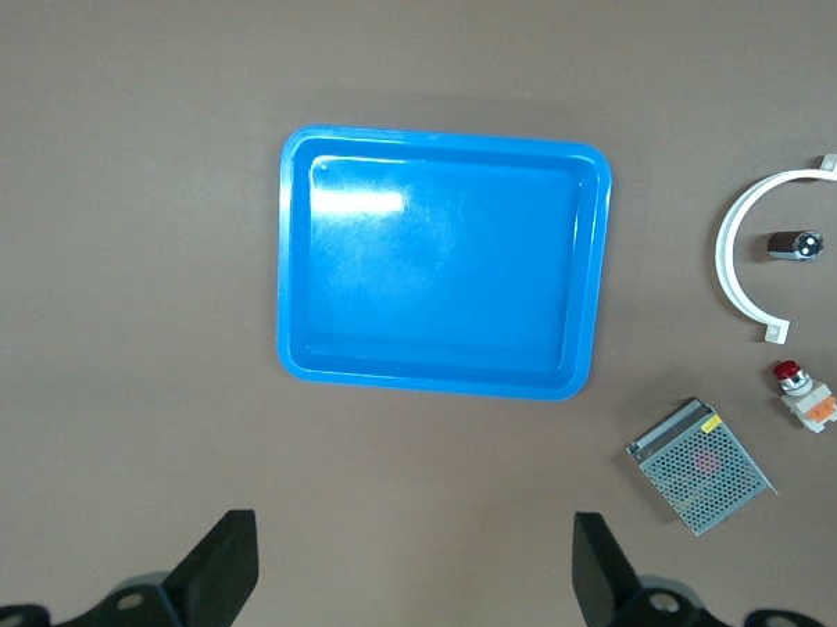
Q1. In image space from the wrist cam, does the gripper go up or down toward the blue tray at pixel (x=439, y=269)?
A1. up

